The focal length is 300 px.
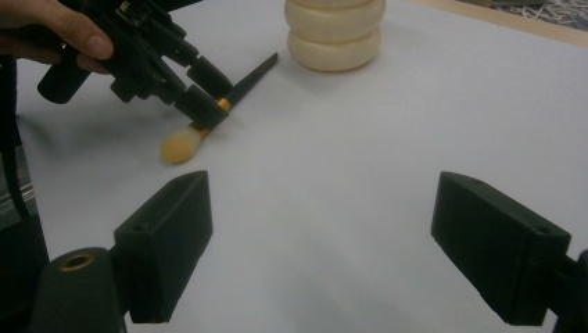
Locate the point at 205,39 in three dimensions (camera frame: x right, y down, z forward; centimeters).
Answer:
(-11.6, -16.8, 39.7)

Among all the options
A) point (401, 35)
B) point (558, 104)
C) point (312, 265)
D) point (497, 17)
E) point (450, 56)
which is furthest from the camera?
point (497, 17)

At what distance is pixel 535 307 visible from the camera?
0.07 metres

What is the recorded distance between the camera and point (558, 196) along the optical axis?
19.7 centimetres

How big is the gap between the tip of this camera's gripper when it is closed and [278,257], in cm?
9.0

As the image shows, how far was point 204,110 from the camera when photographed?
0.808ft

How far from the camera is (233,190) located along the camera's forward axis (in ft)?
0.73

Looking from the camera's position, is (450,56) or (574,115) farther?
(450,56)

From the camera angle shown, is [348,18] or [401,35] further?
[401,35]

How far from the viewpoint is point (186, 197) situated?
0.265 ft

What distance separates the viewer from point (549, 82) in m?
0.28

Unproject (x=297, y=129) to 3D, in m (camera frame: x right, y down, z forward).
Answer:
(0.003, -0.032, 0.263)

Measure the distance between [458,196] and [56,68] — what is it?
299mm

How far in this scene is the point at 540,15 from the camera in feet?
5.70

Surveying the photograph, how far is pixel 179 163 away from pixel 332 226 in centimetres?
13.6

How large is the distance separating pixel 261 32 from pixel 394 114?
9.00 inches

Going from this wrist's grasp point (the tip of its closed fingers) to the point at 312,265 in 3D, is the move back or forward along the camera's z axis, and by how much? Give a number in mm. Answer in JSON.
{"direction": "forward", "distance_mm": 68}

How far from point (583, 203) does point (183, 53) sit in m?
0.32

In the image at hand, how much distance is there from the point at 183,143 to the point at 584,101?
34.0 cm

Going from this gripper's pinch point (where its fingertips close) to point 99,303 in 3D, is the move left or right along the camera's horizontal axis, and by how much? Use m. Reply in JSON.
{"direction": "left", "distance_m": 0.042}

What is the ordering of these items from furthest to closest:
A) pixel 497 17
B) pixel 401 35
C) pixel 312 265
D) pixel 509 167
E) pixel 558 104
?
pixel 497 17
pixel 401 35
pixel 558 104
pixel 509 167
pixel 312 265

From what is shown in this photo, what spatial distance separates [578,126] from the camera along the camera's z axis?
238 millimetres

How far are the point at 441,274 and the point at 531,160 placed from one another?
0.403 feet

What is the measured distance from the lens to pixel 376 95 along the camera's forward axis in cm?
28.8

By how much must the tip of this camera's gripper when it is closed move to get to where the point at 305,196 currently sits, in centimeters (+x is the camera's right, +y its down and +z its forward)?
(0.0, 1.5, 10.2)

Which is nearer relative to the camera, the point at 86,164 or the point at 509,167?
the point at 509,167

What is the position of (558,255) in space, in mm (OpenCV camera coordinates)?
(58, 20, 66)
